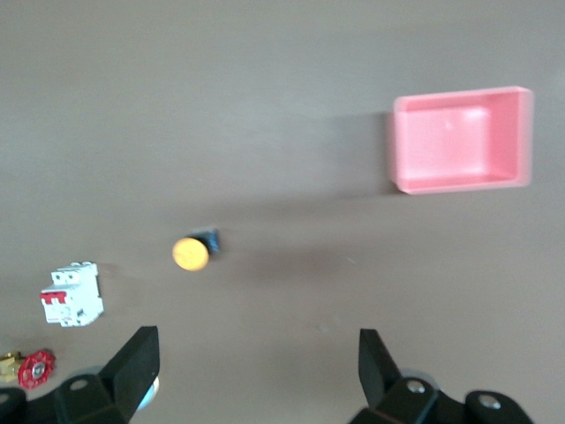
What's the sideways correction so the jaws line up with the yellow cap? No need to be exact. Answer in a sentence.
Answer:
The arm's lateral step to align the jaws with the yellow cap is 10 centimeters to the left.
What's the sideways correction so the jaws line up with the pink bin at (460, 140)? No need to be exact. Answer in a sentence.
Answer:
The arm's lateral step to align the jaws with the pink bin is 25 centimeters to the right.
How far forward must the end effector still travel before its fingertips draw level with the pink bin? No need to be exact. Answer in a sentence.
Answer:
The remaining forward travel before the fingers are even with the pink bin is 30 centimeters.
If I want the jaws centered on the pink bin vertically in the wrist view, how far up or down do I go? No need to be exact. Answer in a sentence.
Answer:
The TCP, moving up or down in the tool frame to center on the pink bin, needs to go 12 centimeters up.
how far do I still have to push forward to be even with the yellow cap
No need to be exact. Answer in a sentence.
Answer:
The forward distance from the fingertips along the gripper's pointing direction to the yellow cap is 24 centimeters.
